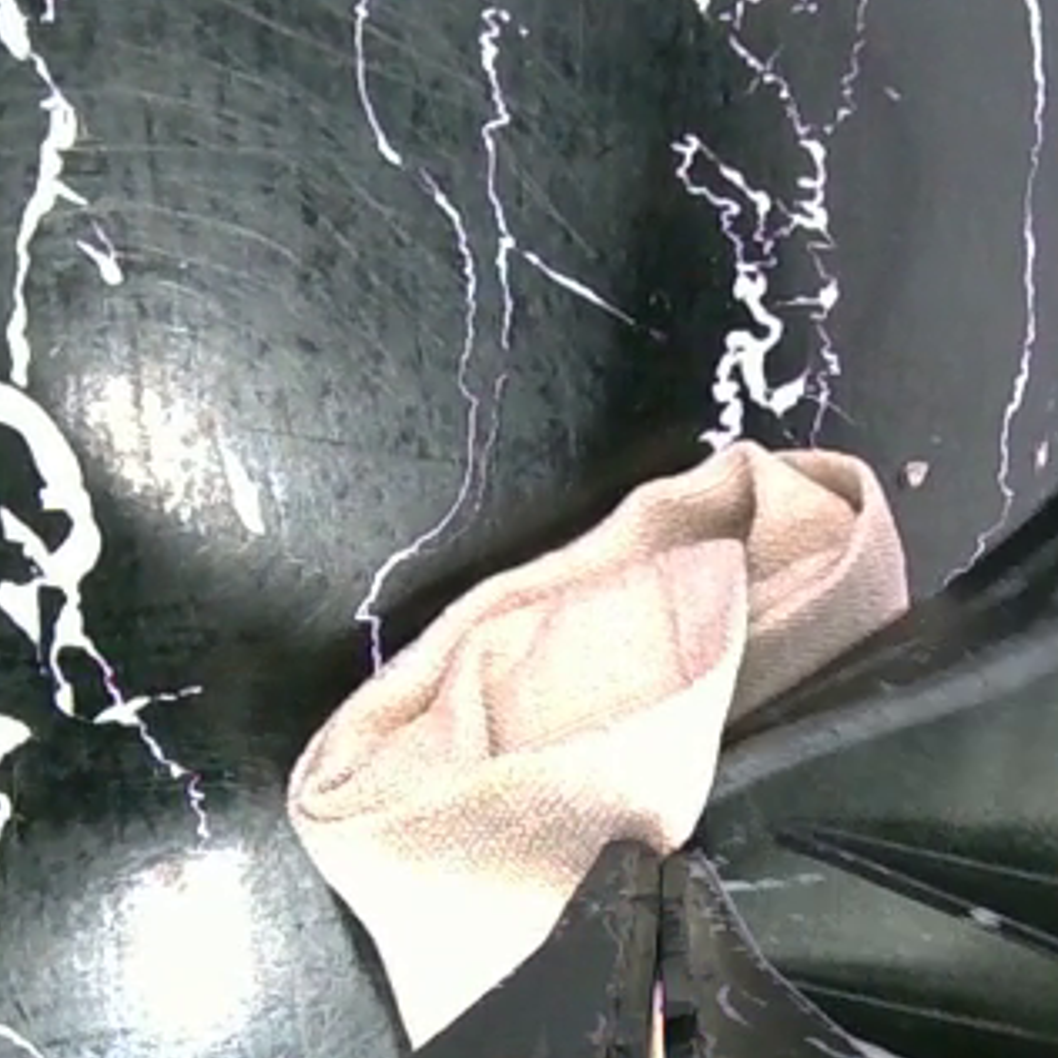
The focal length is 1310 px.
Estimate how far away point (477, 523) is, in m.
0.17
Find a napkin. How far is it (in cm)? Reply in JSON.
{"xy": [580, 711], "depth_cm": 14.9}
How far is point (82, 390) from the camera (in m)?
0.14
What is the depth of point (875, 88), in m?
0.18
